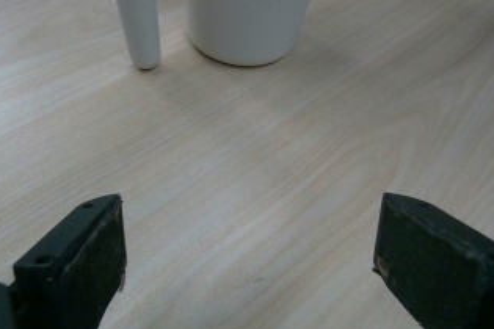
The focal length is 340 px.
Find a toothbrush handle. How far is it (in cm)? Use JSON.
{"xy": [141, 38], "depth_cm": 17.8}
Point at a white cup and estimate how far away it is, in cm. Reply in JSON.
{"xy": [243, 32], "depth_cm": 18.5}
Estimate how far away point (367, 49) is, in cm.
22.4
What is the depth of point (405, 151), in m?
0.18
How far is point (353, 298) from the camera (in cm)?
13.2
